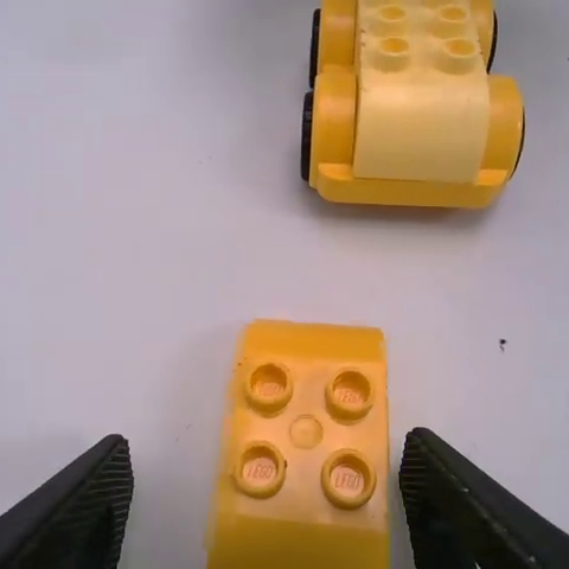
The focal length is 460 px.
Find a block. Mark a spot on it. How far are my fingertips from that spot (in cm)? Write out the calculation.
Where the fingertips would meet: pixel (267, 456), depth ≈ 9.5 cm
Block: pixel (306, 443), depth ≈ 8.8 cm
Ahead = object depth - fingertip depth = 8.8 - 9.5 = -0.7 cm
Right of the fingertips ≈ 0.7 cm
Down from the fingertips ≈ -0.5 cm
Straight-line distance = √(ahead² + right² + down²) = √((-0.7)² + 0.7² + (-0.5)²) = 1.1 cm
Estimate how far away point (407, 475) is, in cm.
9.3
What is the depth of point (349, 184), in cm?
12.8
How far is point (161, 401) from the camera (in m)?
0.116
